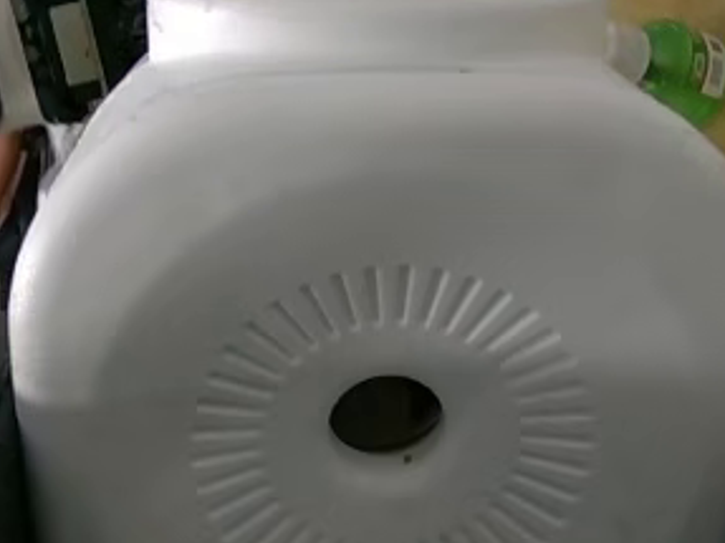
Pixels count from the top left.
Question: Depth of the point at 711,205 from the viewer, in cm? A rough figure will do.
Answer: Somewhere near 7 cm.

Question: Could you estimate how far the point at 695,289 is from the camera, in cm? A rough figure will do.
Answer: Close to 7 cm.

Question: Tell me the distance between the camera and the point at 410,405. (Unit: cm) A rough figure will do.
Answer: Depth: 8 cm.

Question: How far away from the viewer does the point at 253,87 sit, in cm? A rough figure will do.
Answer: I'd say 7 cm.

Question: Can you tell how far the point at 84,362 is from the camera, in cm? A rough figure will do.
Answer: Depth: 7 cm.

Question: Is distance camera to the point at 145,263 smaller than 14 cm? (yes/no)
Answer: Yes

